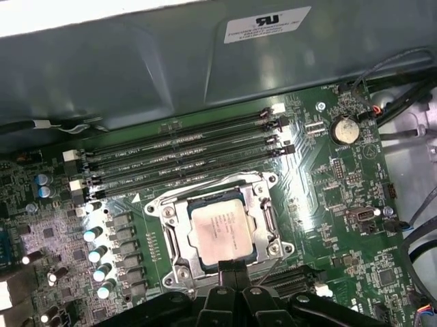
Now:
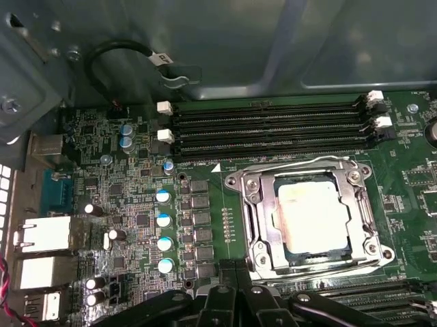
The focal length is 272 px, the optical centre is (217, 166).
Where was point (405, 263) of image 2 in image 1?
[304, 253]
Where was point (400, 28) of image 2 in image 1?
[281, 65]
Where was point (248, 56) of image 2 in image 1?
[138, 103]
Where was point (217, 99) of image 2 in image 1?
[127, 126]
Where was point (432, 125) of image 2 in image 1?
[336, 124]
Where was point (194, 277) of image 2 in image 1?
[130, 293]
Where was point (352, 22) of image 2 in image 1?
[227, 72]
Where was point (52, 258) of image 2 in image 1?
[2, 315]
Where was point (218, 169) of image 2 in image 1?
[138, 199]
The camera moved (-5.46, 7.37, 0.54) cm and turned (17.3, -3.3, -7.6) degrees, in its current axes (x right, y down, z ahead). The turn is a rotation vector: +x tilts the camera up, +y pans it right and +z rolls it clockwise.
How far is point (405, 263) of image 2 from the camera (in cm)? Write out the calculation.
Same point in image 1: (304, 253)
Lens distortion: small
Without the rotation = (304, 253) rotated by (-17.3, 3.3, 7.6) degrees = (318, 375)
Parallax in y = 375 - 263 = 112 px
Pixels from centre = 375 - 166 = 209 px
Depth = (focal length · move down - pixels from centre · move ahead) / parallax = (272 · 7.37 - 209 · 0.54) / 112 = (2004.64 - 112.86) / 112 = 1891.78 / 112 = 16.9 cm
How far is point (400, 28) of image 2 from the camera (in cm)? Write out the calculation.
Same point in image 1: (281, 65)
Lens distortion: small
Without the rotation = (281, 65) rotated by (-17.3, 3.3, 7.6) degrees = (301, 160)
Parallax in y = 160 - 28 = 132 px
Pixels from centre = 160 - 166 = -6 px
Depth = (focal length · move down - pixels from centre · move ahead) / parallax = (272 · 7.37 - (-6) · 0.54) / 132 = (2004.64 - (-3.24)) / 132 = 2007.88 / 132 = 15.2 cm
